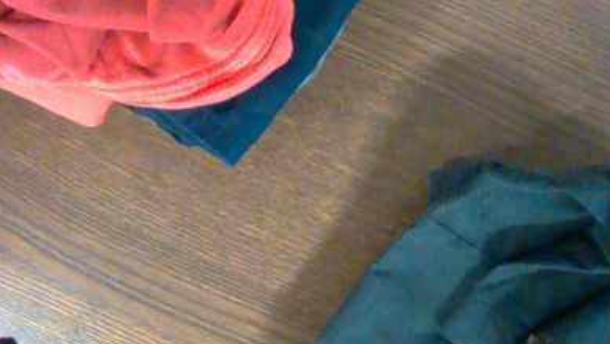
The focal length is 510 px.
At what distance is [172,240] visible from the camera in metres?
0.268

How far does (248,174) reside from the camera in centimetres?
27.4

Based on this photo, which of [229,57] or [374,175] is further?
[374,175]

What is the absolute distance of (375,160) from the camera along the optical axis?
0.278 m

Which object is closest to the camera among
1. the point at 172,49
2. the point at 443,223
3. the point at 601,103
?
the point at 172,49

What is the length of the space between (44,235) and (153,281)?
6.4 cm

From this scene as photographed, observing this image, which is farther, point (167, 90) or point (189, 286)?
point (189, 286)

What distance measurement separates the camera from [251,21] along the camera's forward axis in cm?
18.7

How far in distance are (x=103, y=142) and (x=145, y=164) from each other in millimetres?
27

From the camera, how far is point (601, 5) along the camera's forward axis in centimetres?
29.2

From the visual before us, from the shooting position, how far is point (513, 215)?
25.7 cm

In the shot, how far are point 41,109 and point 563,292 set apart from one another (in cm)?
29.0

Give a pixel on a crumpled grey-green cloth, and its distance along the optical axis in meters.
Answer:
(544,308), 0.260 meters

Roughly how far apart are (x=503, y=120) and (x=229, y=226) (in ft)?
0.519

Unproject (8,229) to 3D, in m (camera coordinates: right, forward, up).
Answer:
(-0.160, 0.266, -0.031)

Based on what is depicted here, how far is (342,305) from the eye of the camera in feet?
0.861

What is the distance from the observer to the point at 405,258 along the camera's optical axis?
0.260 meters

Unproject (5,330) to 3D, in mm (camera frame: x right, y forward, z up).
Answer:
(-159, 260, -84)
